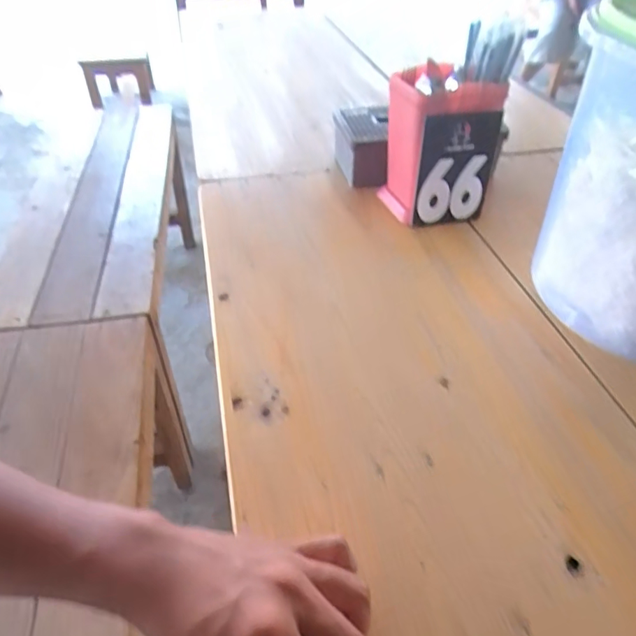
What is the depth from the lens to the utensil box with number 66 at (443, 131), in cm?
60.4
